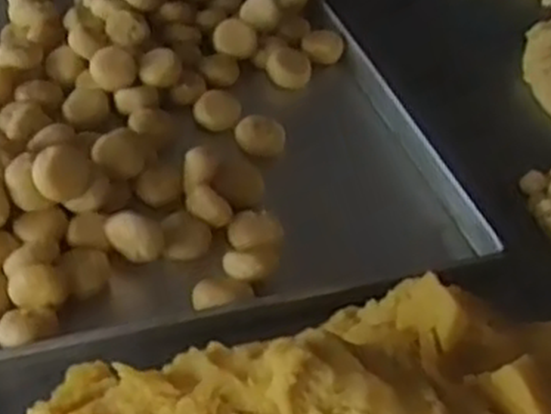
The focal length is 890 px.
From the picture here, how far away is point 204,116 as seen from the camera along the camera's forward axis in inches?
30.92

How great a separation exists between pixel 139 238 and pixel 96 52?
22.7 centimetres

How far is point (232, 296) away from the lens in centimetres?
61.5

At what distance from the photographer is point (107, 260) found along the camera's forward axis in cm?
64.3

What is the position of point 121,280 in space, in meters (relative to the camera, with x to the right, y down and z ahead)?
(-0.117, 0.056, 0.670)

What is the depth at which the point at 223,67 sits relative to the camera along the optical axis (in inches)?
32.83

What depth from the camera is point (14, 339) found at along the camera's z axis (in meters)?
0.576

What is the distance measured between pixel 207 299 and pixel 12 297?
13.5cm

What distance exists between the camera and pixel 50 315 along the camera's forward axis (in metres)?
0.591

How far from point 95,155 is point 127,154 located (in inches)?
1.01

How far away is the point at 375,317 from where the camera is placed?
1.915ft

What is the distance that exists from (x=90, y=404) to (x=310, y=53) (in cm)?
47.7

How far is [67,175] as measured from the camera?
2.121 feet

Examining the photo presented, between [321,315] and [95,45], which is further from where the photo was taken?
[95,45]

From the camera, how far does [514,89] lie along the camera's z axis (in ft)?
2.836

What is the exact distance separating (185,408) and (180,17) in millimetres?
491

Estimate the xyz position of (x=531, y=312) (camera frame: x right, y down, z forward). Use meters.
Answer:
(0.176, 0.074, 0.643)

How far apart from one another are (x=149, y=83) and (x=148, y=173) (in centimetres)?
11.5

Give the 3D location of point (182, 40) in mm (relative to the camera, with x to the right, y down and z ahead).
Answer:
(-90, -160, 853)
